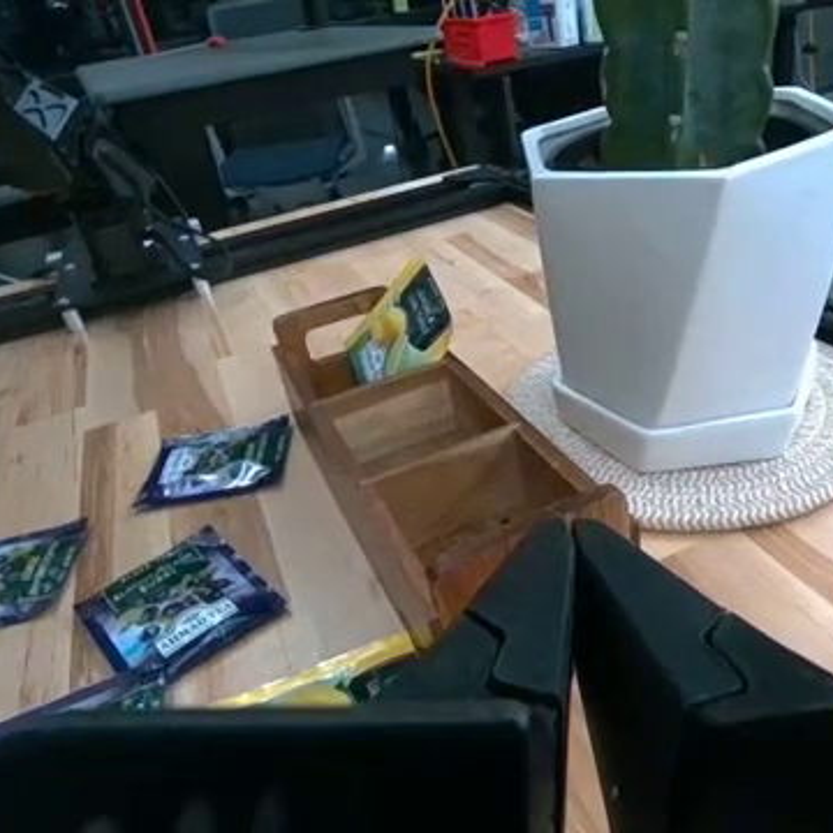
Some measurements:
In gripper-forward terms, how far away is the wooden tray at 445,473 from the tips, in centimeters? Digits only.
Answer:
18.2
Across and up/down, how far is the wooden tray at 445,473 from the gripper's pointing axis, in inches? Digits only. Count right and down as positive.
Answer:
(-1.5, 2.8)
